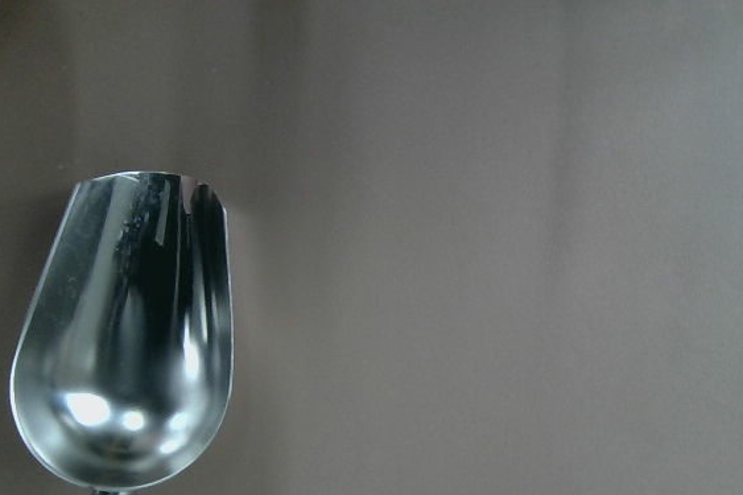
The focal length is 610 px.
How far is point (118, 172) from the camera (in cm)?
30.4
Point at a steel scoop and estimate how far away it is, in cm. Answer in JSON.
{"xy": [120, 372], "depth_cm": 28.8}
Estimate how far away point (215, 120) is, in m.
0.304
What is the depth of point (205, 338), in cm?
29.8
